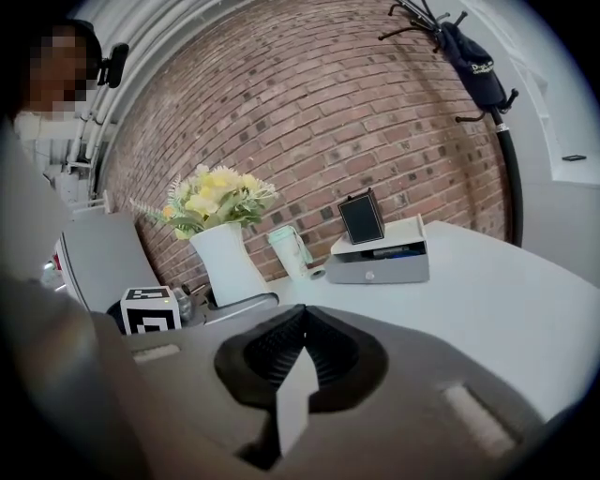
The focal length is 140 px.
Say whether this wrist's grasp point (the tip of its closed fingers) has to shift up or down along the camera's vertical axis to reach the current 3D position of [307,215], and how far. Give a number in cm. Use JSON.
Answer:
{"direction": "up", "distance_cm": 13.9}

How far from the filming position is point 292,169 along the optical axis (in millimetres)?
493

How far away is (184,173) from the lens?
0.557m

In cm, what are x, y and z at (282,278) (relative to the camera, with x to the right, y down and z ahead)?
(-8.1, 17.3, 58.3)

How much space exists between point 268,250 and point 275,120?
0.527m

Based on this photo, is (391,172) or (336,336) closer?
(336,336)

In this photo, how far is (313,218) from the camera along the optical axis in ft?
1.738

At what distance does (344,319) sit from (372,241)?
31.7 cm

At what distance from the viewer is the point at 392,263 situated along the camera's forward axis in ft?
0.836

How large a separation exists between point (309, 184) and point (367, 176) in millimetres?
213

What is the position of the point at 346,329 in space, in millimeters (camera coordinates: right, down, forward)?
(24, 50, 68)

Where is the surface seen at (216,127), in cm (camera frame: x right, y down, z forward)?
(-38.2, -49.5, 48.0)

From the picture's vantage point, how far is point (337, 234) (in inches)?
20.94

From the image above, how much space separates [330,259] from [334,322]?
33.1 cm

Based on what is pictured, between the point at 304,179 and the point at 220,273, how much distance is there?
43.1 cm

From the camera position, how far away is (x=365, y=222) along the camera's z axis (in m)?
0.348

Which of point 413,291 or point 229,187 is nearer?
point 229,187

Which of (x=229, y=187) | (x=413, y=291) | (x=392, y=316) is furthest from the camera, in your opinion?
(x=413, y=291)

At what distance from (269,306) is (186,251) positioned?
79.7cm

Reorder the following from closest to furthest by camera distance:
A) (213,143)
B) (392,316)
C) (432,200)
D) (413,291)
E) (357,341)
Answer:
(357,341)
(392,316)
(413,291)
(432,200)
(213,143)

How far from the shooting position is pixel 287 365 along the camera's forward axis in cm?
8.0

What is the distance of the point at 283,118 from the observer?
1.457ft

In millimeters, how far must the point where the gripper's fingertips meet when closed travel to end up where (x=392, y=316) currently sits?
215

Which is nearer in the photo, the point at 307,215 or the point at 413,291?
the point at 413,291

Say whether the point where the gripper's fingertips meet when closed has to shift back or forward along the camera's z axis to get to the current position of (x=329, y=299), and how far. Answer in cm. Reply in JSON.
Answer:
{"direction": "forward", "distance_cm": 23.0}

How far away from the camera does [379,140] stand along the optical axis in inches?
16.44

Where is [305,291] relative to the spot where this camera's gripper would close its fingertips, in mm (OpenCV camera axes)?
(17, 111, 315)
